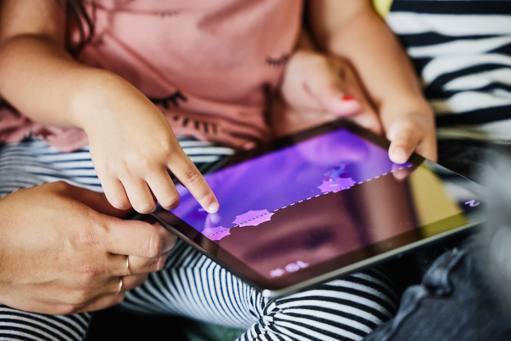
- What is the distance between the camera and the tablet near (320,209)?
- Looks like 17.9 in.
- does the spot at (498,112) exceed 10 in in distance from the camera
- Yes
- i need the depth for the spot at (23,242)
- Somewhere near 18.2 in.
